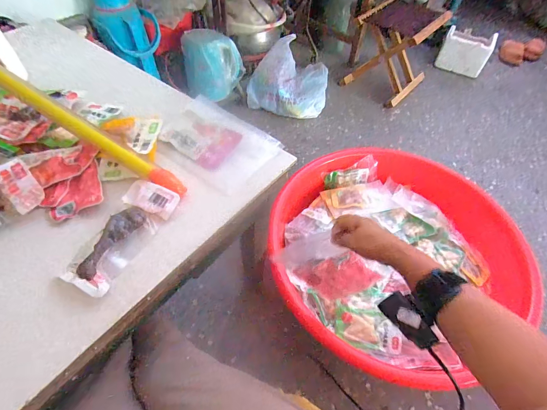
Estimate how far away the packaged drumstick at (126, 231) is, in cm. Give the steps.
Opposite edges: (162, 186), (79, 290)
Actual span ≈ 17.4 cm
Span in the image = √((162 - 79)² + (290 - 186)²) = 133 px
Focal length ≈ 310 px
Depth = focal length · actual span / span in the image = 310 · 17.4 / 133 = 40.6 cm
